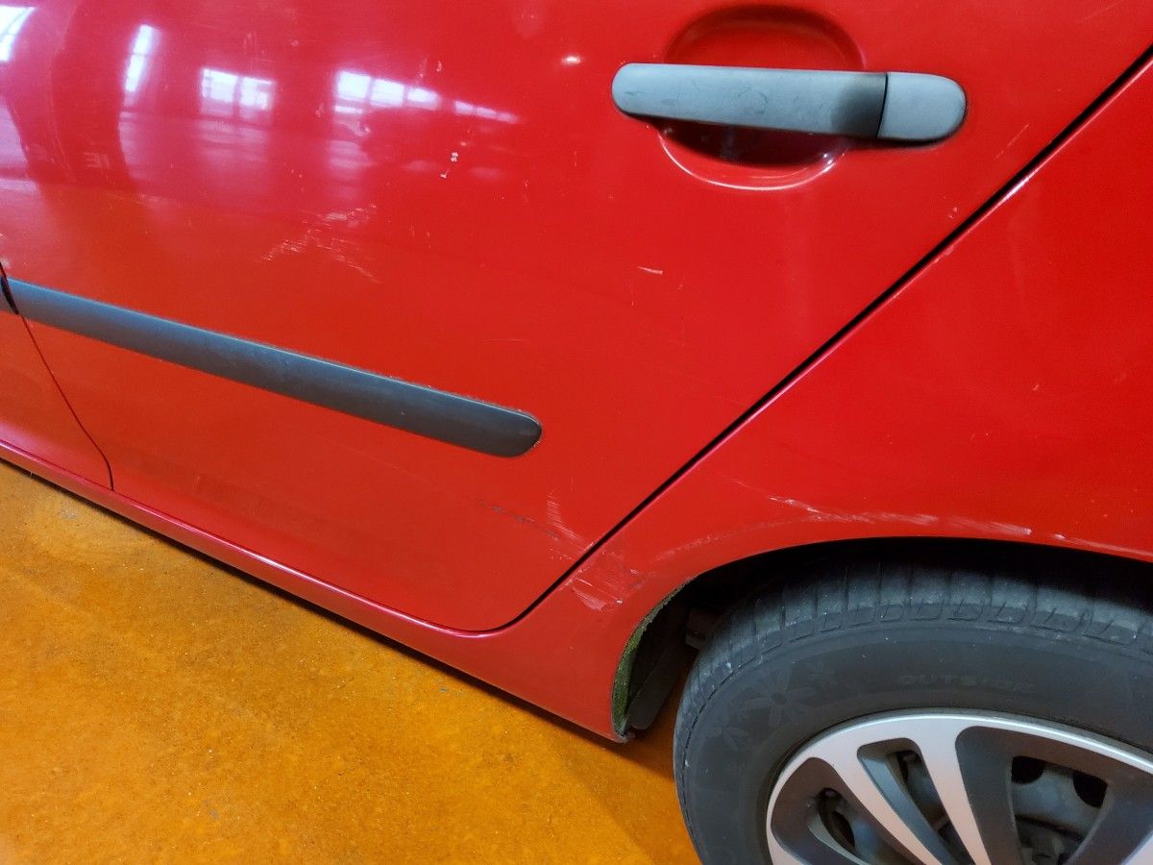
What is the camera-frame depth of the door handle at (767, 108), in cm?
49.8
